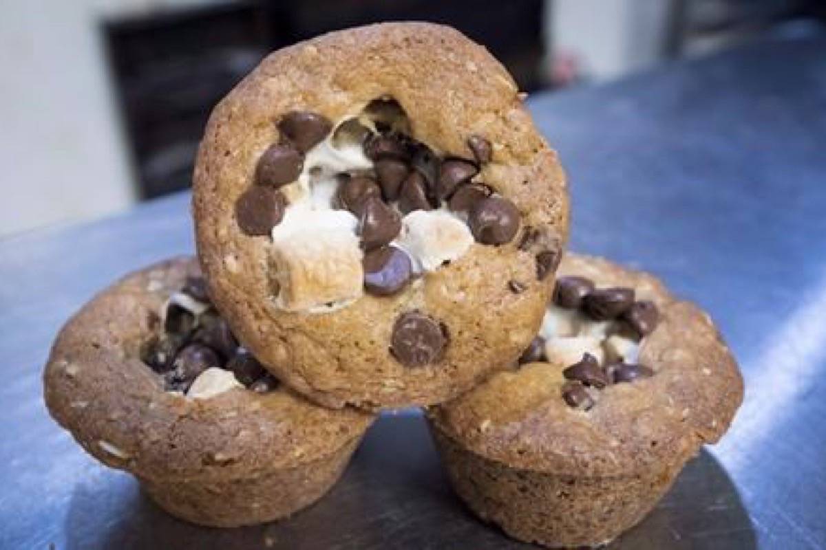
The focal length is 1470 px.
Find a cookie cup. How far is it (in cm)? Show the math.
Pixel: (180, 429)
Edges: (56, 339), (323, 493)
Size in the image = √((323 − 56)² + (493 − 339)²) = 308 px
Physical size ≈ 6.4 cm
Distance from the camera = focal length × physical size ÷ size in the image = 1470 × 6.4 ÷ 308 = 30.5 cm
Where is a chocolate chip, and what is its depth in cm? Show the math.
Pixel: (417, 339)
Edges: (393, 325), (441, 354)
Size in the image = √((441 − 393)² + (354 − 325)²) = 56 px
Physical size ≈ 1.1 cm
Distance from the camera = focal length × physical size ÷ size in the image = 1470 × 1.1 ÷ 56 = 28.9 cm
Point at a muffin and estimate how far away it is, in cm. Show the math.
Pixel: (378, 214)
Edges: (339, 33), (418, 402)
Size in the image = √((418 − 339)² + (402 − 33)²) = 377 px
Physical size ≈ 7.5 cm
Distance from the camera = focal length × physical size ÷ size in the image = 1470 × 7.5 ÷ 377 = 29.2 cm
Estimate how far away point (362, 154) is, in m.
0.301
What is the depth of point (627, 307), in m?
0.329
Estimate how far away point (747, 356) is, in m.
0.384
